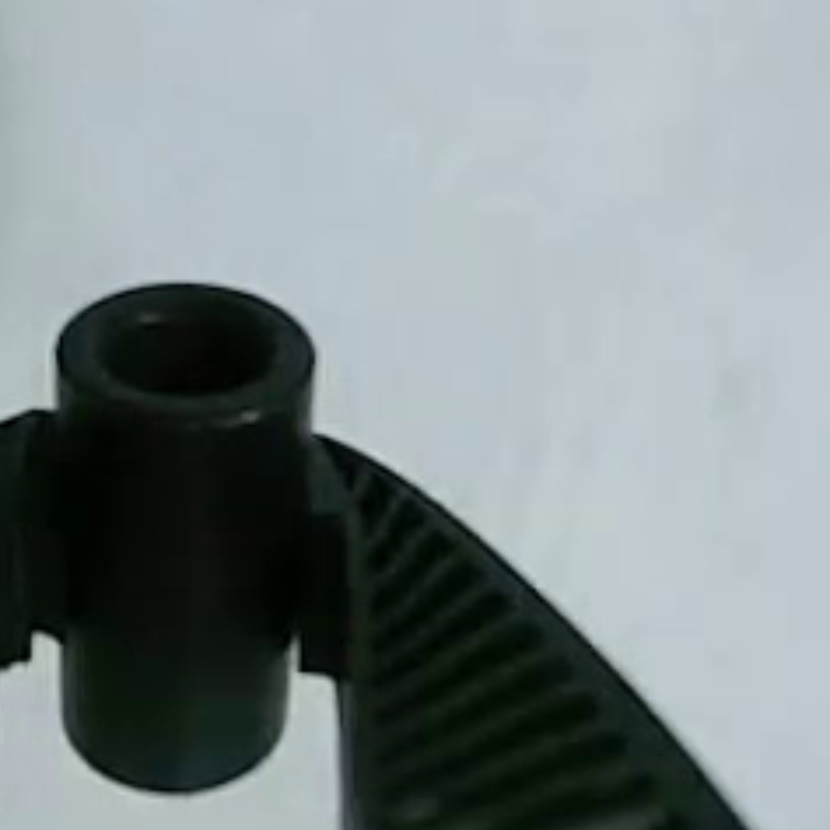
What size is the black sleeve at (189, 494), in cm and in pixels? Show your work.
Physical size ≈ 4.3 cm
Edge pixels: (189, 285), (189, 793)
Size in pixels = 793 - 285 = 508 px
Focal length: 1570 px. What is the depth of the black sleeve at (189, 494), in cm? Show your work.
Distance from the camera = focal length · physical size / size in pixels = 1570 · 4.3 / 508 = 13.3 cm
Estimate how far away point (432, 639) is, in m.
0.107
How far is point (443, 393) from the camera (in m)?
0.187
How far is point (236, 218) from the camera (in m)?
0.181
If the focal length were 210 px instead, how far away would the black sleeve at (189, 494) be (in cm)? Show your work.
Distance from the camera = focal length · physical size / size in pixels = 210 · 4.3 / 508 = 1.8 cm
